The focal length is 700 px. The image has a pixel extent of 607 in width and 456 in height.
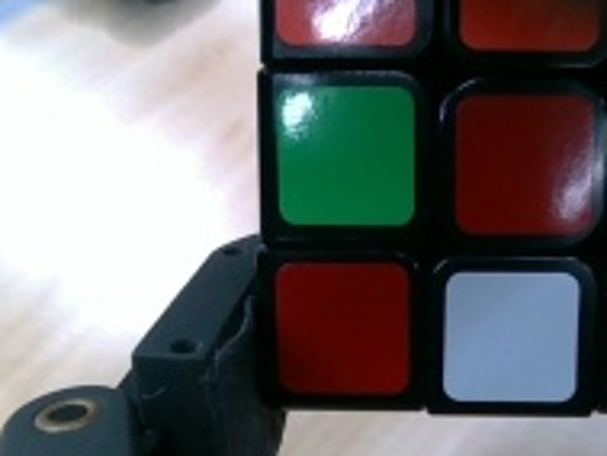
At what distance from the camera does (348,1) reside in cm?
8.0

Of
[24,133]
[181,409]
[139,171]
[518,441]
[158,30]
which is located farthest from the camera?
[158,30]

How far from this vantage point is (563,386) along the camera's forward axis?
0.260 ft

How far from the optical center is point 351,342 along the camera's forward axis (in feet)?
0.279

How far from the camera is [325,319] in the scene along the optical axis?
0.085 metres

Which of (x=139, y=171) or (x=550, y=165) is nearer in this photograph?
(x=550, y=165)

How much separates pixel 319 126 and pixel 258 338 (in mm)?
27

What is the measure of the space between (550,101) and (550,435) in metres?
0.116

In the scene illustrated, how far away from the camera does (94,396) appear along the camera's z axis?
0.250 ft

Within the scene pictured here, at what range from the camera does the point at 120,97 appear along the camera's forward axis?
0.364 m

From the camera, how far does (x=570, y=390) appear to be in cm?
7.9

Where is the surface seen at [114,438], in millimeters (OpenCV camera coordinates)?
(-18, 20, 69)

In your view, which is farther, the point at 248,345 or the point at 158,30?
the point at 158,30

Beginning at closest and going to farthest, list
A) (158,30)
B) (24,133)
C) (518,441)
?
1. (518,441)
2. (24,133)
3. (158,30)

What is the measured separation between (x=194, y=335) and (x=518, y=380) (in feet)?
0.125

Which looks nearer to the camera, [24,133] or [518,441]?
[518,441]

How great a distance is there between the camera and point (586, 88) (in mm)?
76

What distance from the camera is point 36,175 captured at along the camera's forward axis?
0.336 meters

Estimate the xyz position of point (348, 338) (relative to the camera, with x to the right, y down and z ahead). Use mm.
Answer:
(6, 14, 85)

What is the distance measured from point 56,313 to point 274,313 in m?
0.197

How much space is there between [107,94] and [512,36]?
12.55 inches

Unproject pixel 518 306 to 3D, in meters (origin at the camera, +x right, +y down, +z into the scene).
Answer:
(0.025, 0.009, 0.079)
